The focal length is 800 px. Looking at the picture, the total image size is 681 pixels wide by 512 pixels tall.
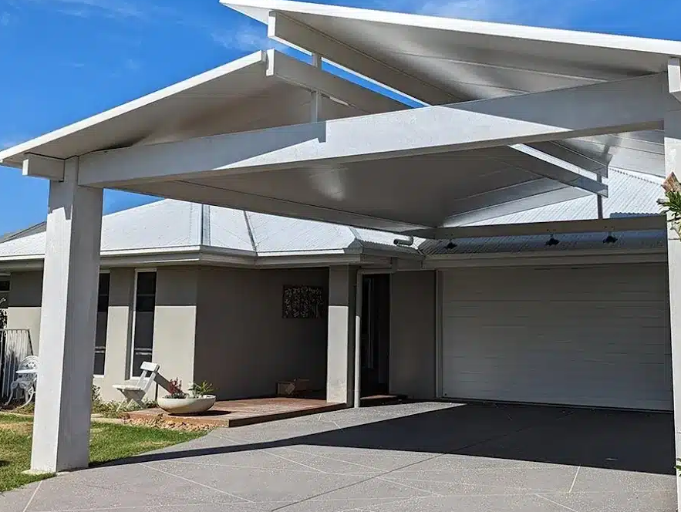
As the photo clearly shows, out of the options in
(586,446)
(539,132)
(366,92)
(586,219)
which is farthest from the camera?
(586,219)

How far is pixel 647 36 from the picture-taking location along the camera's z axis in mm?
5589

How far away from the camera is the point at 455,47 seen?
671 centimetres

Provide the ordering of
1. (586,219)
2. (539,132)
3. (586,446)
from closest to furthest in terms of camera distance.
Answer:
(539,132), (586,446), (586,219)

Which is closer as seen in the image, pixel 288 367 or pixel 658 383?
pixel 658 383

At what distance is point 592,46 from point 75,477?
7.25 meters

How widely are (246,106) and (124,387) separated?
7524 millimetres

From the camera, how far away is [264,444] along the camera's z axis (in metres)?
11.5

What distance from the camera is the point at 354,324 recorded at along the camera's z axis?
50.2 feet

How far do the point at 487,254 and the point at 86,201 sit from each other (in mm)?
7770

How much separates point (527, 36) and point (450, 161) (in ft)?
12.9

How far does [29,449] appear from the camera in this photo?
11.4 meters

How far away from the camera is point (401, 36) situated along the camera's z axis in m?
6.85

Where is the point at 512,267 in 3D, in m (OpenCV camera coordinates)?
(3.36, 0.23, 15.47)

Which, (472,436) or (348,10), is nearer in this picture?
(348,10)

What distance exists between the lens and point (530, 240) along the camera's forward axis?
1505 centimetres

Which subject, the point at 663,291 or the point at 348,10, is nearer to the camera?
the point at 348,10

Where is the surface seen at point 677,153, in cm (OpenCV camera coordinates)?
(254, -77, 582)

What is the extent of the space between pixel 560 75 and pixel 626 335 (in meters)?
8.37

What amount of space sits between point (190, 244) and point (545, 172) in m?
6.41

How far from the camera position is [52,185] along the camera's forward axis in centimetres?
1005

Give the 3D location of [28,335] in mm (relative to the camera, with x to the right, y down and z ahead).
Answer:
(-6466, 1616, 17620)

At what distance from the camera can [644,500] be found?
305 inches
